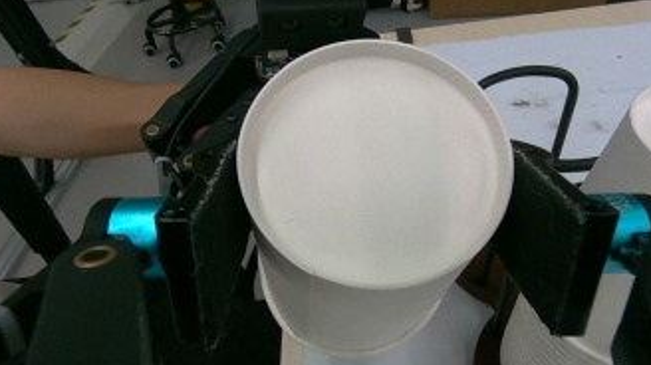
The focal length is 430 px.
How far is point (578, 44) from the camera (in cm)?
50.9
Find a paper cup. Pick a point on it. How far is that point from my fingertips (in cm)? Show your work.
Where the fingertips would meet: pixel (367, 219), depth ≈ 11.2 cm
Paper cup: pixel (376, 149), depth ≈ 9.8 cm
Ahead = object depth − fingertip depth = 9.8 − 11.2 = -1.4 cm
Right of the fingertips ≈ 0.1 cm
Down from the fingertips ≈ -1.7 cm
Straight-line distance = √(ahead² + right² + down²) = √((-1.4)² + 0.1² + (-1.7)²) = 2.2 cm
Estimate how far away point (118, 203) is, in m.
0.088
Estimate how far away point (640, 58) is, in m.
0.475
